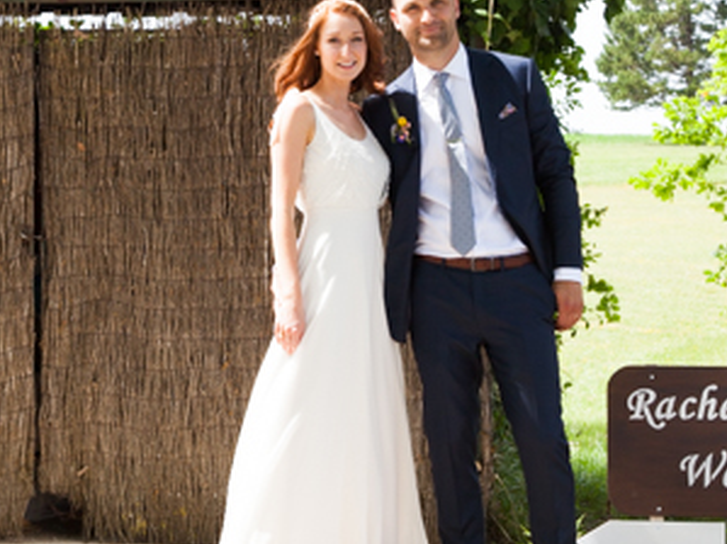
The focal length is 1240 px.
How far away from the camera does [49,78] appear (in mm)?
5178

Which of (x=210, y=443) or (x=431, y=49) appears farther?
(x=210, y=443)

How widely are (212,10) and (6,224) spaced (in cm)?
126

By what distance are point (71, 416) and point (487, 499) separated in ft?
5.86

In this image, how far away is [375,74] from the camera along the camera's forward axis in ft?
14.4

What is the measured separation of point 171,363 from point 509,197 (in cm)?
186

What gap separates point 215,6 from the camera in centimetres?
511

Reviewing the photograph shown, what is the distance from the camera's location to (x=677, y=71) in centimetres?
4080

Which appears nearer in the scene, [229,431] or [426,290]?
[426,290]

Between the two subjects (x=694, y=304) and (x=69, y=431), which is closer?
(x=69, y=431)

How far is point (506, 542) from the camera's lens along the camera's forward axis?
5.33 m

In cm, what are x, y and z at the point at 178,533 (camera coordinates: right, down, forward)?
(-78, 110, 530)

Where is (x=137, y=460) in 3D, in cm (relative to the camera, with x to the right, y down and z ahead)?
(-96, 79, 527)

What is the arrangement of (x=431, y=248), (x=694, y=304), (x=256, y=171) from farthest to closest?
(x=694, y=304) → (x=256, y=171) → (x=431, y=248)

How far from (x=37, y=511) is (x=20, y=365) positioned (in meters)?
0.79

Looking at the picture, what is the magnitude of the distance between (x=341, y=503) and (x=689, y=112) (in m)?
4.80

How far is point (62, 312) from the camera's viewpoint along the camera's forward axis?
17.2ft

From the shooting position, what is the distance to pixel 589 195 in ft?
80.2

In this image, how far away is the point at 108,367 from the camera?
5235 mm

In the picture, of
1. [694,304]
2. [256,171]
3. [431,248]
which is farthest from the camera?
[694,304]

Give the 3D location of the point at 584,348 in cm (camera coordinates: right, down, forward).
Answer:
(239, 82, 1364)

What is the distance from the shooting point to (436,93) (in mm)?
4115

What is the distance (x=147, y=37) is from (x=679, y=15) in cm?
3804
